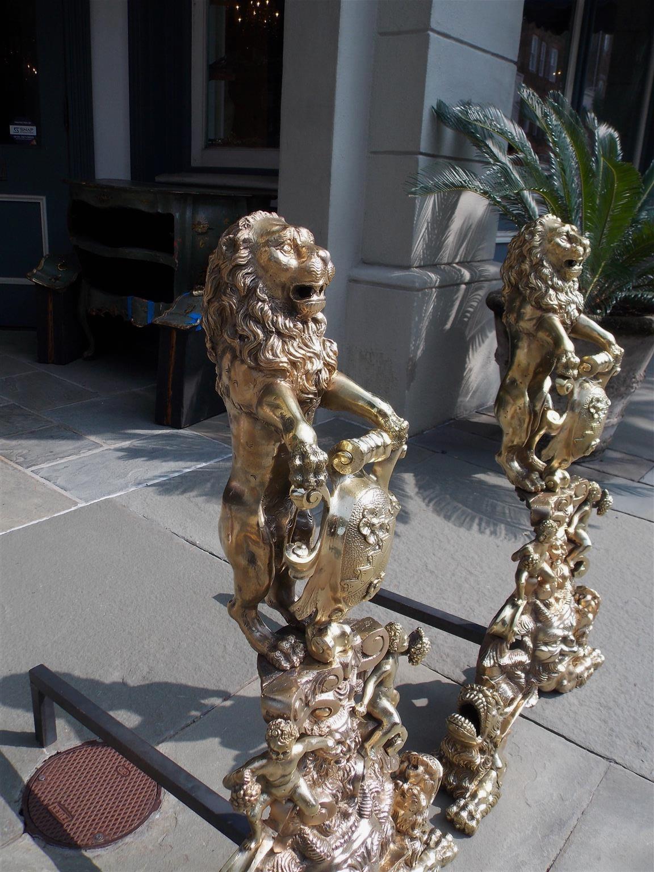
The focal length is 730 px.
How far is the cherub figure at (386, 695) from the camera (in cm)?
165.9
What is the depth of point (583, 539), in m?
2.324
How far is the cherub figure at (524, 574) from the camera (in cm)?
216.6
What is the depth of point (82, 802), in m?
1.944
